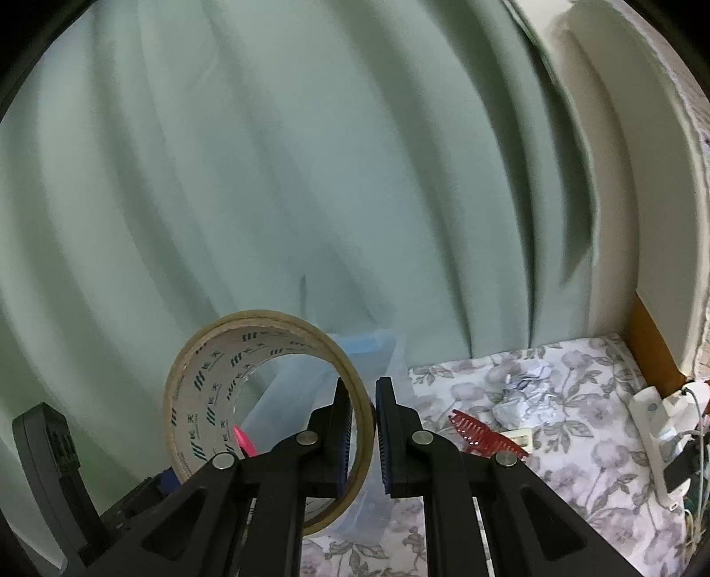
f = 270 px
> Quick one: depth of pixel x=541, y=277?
32.7 cm
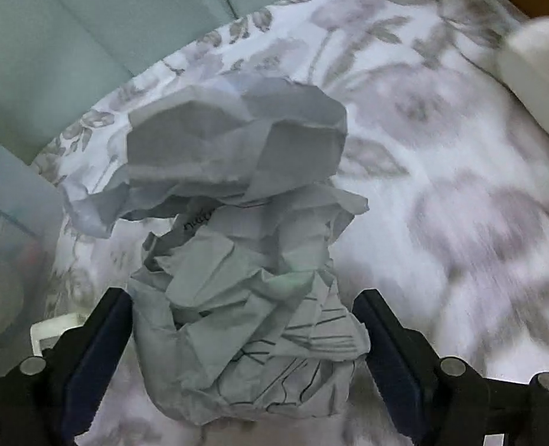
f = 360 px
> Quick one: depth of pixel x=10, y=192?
24.3 cm
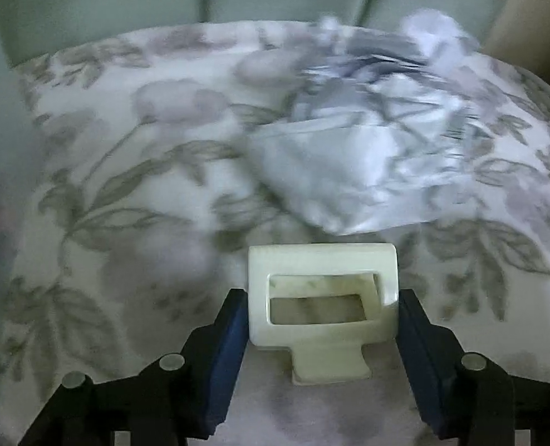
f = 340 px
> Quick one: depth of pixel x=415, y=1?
19.3 cm
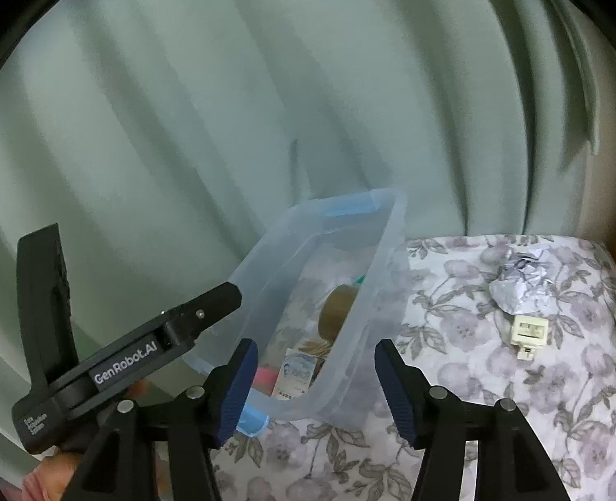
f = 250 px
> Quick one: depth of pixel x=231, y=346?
30.3 cm
